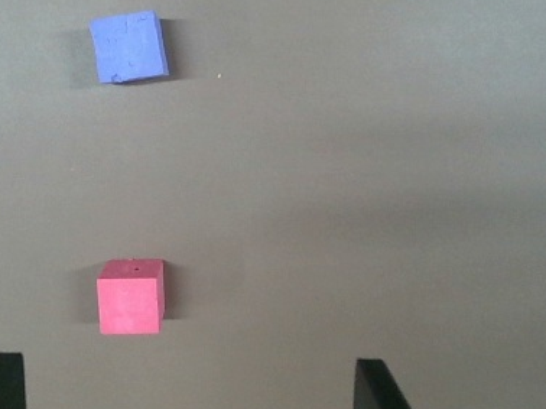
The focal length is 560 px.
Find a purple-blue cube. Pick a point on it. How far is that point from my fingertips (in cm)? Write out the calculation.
Where the fingertips would meet: at (190, 390), depth ≈ 16.4 cm
Purple-blue cube: at (127, 48), depth ≈ 51.6 cm
Forward = object depth − fingertip depth = 51.6 − 16.4 = 35.2 cm
Right of the fingertips ≈ -8.0 cm
Down from the fingertips ≈ -18.2 cm
Distance = √(forward² + right² + down²) = √(35.2² + (-8.0)² + (-18.2)²) = 40.4 cm
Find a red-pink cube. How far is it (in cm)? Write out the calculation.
Location: (130, 296)
Opposite edges: (130, 259), (130, 334)
Span in pixels = 334 − 259 = 75 px
Real span ≈ 7.9 cm
Depth = focal length × real span / span in pixels = 560 × 7.9 / 75 = 59.0 cm
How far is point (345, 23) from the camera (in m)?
0.574
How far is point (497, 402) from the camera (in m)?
0.643
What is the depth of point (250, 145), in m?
0.593
